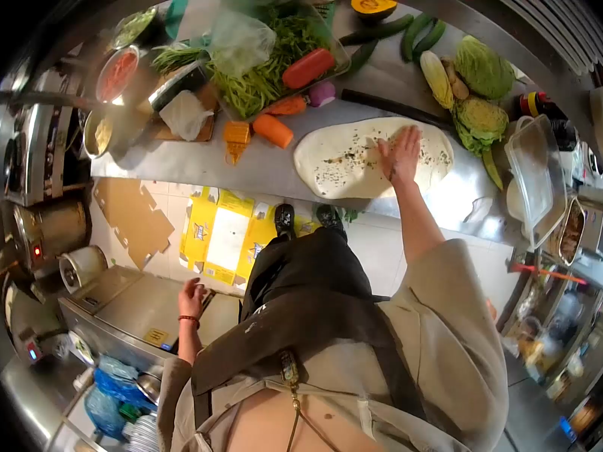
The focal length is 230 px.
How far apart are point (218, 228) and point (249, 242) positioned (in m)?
0.238

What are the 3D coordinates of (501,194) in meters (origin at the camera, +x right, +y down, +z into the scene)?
(0.668, -0.118, 0.564)

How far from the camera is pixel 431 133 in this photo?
0.509 m

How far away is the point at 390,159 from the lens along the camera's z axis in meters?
0.483

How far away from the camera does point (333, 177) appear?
0.545 m

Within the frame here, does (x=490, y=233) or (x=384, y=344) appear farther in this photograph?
(x=490, y=233)

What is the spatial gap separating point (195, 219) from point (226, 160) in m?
1.100

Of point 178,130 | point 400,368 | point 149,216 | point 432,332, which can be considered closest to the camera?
point 400,368

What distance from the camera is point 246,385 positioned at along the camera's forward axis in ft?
0.578

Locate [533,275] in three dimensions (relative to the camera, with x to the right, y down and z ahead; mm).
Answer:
(2417, 476, 1460)

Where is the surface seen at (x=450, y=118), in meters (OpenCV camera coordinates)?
(0.405, -0.309, 0.501)

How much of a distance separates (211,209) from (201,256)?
14.60 inches

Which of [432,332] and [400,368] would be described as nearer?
[400,368]

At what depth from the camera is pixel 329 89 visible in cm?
49.0

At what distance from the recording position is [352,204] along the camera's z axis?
22.72 inches

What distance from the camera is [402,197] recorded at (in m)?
0.453

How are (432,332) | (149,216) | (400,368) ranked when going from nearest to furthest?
(400,368)
(432,332)
(149,216)

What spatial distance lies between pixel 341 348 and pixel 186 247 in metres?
1.649

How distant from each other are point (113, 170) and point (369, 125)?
801 millimetres

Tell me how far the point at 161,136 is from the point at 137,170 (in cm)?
15.2

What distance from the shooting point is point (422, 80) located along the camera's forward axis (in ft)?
1.592

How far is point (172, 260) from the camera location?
162.6cm

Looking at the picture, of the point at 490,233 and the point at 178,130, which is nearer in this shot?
the point at 178,130
